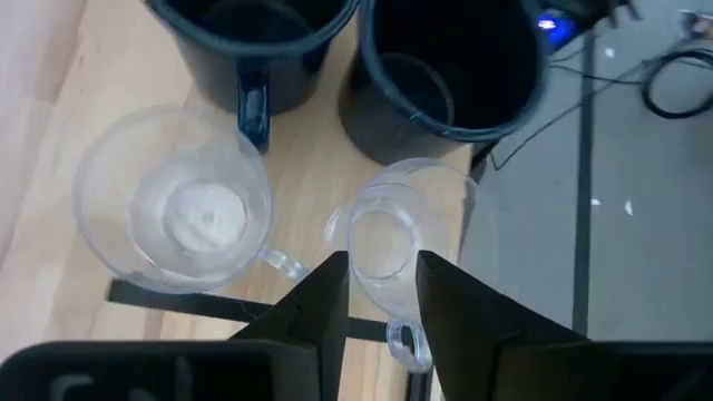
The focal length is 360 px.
What's the hand-relative offset to the dark navy mug @ 263,88 in metres? Digits only. Count left and up and forward as positive.
(0.054, 0.046, 0.079)
Forward gap along the gripper's pointing direction between gripper tips and the white handle @ 275,257 in metres? Digits only.
0.099
Which way should the end effector shift to line up with the white handle @ 275,257, left or right?
left
